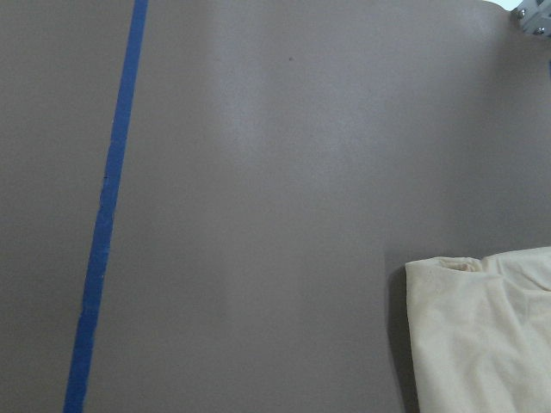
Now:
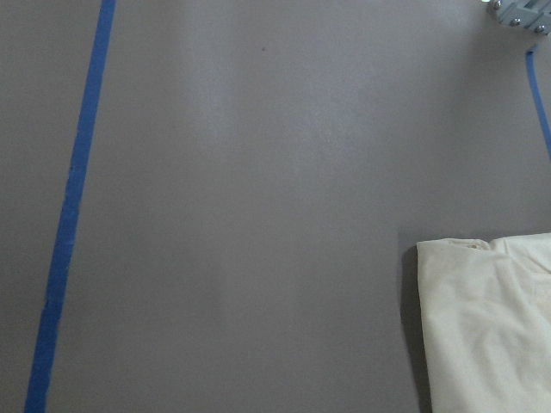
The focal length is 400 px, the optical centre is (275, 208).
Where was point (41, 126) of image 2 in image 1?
[77, 135]
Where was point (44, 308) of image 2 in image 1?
[81, 315]
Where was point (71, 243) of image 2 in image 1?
[106, 251]
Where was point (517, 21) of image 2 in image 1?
[541, 30]
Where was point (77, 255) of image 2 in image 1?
[112, 263]
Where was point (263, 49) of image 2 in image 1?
[290, 59]
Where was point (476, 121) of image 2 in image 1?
[499, 131]
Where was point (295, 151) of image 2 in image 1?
[321, 161]
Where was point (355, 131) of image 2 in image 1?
[380, 141]
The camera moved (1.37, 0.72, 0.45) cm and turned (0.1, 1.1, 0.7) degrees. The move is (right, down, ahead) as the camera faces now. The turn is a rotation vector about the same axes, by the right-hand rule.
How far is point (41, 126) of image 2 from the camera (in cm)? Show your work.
Same point in image 1: (77, 135)
Lens distortion: small
With the camera's turn undone = (77, 135) rotated by (-0.1, -1.1, -0.7) degrees = (67, 138)
Parallax in x = 67 − 41 = 26 px
Pixels from centre = 67 − 275 = -208 px
Depth = (focal length × move right − pixels from centre × move ahead) ÷ parallax = (400 × 1.37 − (-208) × 0.45) ÷ 26 = (548 − (-93.6)) ÷ 26 = 641.6 ÷ 26 = 24.7 cm
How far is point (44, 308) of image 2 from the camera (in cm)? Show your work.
Same point in image 1: (81, 315)
Lens distortion: small
With the camera's turn undone = (81, 315) rotated by (-0.1, -1.1, -0.7) degrees = (73, 319)
Parallax in x = 73 − 44 = 29 px
Pixels from centre = 73 − 275 = -202 px
Depth = (focal length × move right − pixels from centre × move ahead) ÷ parallax = (400 × 1.37 − (-202) × 0.45) ÷ 29 = (548 − (-90.9)) ÷ 29 = 638.9 ÷ 29 = 22.0 cm
